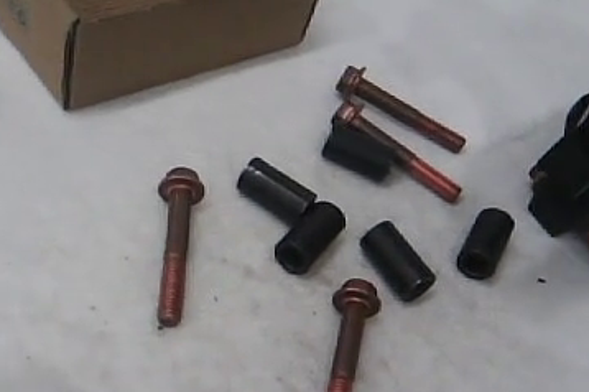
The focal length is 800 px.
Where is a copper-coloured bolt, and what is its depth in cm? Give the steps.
Position in the image: (352, 86)
Edge pixels: (342, 77), (465, 138)
Span in pixels = √((465 − 342)² + (138 − 77)²) = 137 px
Actual span ≈ 7.2 cm
Distance = focal length × actual span / span in pixels = 800 × 7.2 / 137 = 42.0 cm
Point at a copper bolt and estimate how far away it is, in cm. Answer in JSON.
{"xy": [356, 300], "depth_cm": 33.9}
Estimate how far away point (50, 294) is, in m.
0.320
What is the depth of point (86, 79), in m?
0.372
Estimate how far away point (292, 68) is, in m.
0.443
